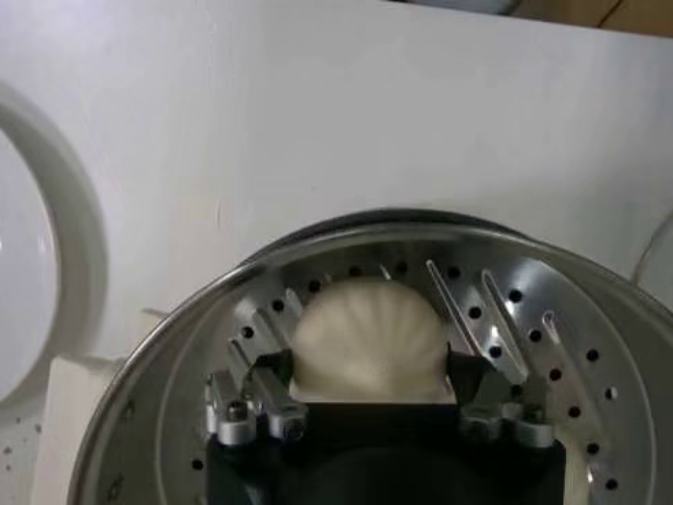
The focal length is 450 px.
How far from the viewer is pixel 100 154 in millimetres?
389

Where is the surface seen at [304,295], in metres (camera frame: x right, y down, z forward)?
(-0.017, 0.023, 0.245)

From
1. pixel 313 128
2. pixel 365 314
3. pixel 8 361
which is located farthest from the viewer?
pixel 8 361

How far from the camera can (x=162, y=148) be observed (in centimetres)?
38.5

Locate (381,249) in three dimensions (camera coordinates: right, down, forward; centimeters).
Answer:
(2.4, -0.2, 23.7)

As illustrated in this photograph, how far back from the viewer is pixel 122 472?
9.07 inches

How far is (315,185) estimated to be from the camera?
0.381 metres

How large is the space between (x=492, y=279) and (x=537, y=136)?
0.187 m

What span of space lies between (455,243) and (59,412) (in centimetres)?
20.9

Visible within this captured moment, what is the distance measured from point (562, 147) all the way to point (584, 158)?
0.021 m

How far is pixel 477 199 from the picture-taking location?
375 millimetres

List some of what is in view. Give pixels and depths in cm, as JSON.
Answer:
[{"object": "baozi", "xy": [369, 336], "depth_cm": 23.0}, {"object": "perforated floor", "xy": [550, 330], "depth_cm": 23.9}]

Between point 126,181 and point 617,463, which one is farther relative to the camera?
point 126,181

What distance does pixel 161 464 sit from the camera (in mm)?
257

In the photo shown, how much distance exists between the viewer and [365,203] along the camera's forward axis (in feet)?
1.249

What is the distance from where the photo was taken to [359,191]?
14.95 inches

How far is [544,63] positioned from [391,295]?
0.830ft

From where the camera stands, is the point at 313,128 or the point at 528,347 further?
the point at 313,128
